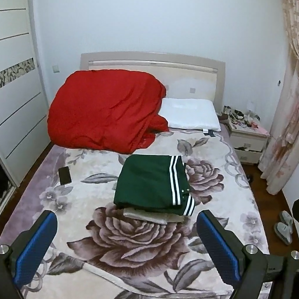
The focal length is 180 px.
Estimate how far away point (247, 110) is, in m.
1.446
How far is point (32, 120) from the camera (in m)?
1.568
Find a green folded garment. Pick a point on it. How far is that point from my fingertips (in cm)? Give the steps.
Where the fingertips would meet: pixel (124, 206), depth ≈ 13.1 cm
Green folded garment: pixel (154, 185), depth ≈ 72.4 cm
Forward = object depth − fingertip depth = 72.4 − 13.1 = 59.3 cm
Right of the fingertips ≈ 12.2 cm
Down from the fingertips ≈ 6.9 cm
Distance = √(forward² + right² + down²) = √(59.3² + 12.2² + 6.9²) = 60.9 cm
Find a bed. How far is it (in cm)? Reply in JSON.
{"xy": [72, 204], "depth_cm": 84.2}
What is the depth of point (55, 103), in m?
1.214
